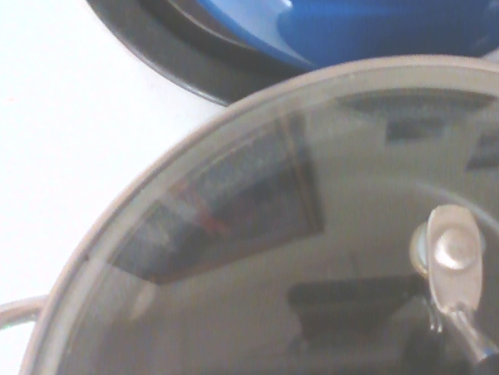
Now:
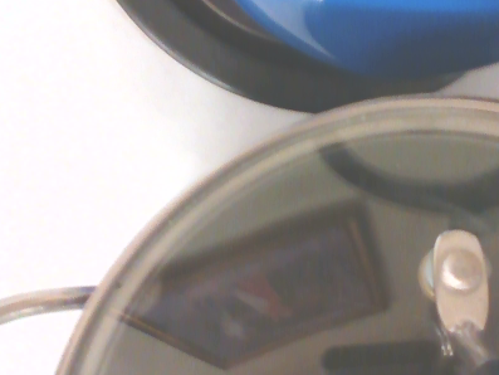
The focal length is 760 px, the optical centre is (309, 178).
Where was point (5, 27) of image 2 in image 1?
out of view
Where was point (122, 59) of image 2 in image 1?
[107, 75]
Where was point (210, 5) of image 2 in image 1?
[191, 18]
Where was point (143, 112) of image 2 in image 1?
[130, 126]
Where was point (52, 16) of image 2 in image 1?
[36, 37]
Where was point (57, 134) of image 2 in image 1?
[46, 151]
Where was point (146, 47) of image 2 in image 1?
[130, 62]
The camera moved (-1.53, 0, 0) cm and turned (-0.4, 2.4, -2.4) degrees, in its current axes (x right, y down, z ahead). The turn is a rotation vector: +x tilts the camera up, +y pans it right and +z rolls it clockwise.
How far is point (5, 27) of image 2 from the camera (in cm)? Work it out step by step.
In image 1: out of view, so can't triangulate
Depth by eye ≈ 25.5 cm
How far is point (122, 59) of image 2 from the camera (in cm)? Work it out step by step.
In image 1: (107, 75)
Lens distortion: small
With the camera's turn undone = (107, 75) rotated by (0.4, -2.4, 2.4) degrees = (77, 59)
Disparity in x = 77 − 122 = -45 px
Pixels from centre = 77 − 309 = -232 px
Depth = (focal length × move right − pixels from centre × move ahead) / disparity = (760 × (-1.53) − (-232) × 0) / (-45) = (-1162.8 − 0) / (-45) = -1162.8 / (-45) = 25.8 cm
